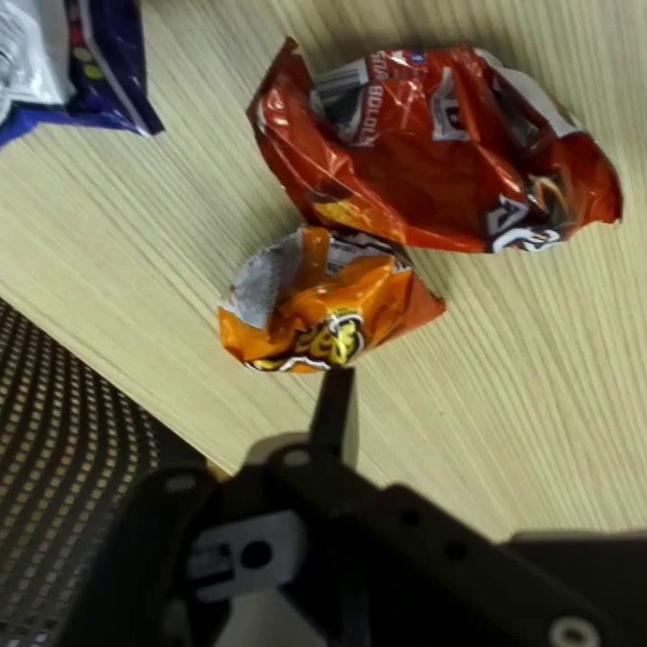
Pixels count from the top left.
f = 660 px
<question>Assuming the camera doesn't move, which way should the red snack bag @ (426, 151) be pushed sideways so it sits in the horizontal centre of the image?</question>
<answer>Left</answer>
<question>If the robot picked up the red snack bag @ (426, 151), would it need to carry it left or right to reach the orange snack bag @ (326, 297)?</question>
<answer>Left</answer>
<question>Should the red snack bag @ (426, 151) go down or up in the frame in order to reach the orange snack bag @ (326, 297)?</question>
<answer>Down</answer>
